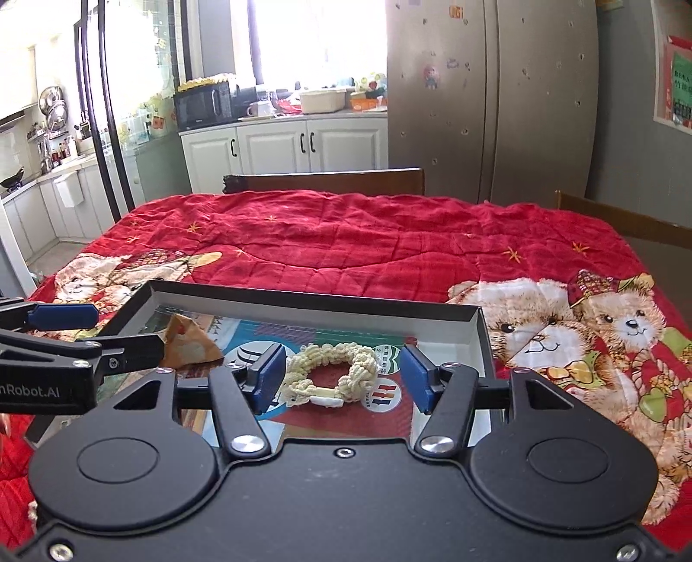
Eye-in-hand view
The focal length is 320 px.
**I'm wondering how far the spot at pixel (169,272) is from the spot at pixel (242,371). I need it in inches.**
13.5 inches

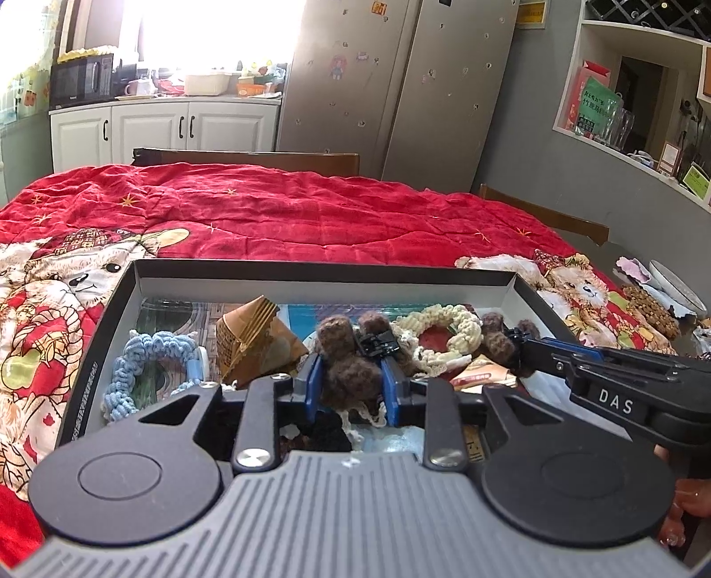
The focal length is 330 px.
**I'm wondering how far the spot at pixel (482,208) is from the spot at pixel (368,357). I need it in inches.**
19.2 inches

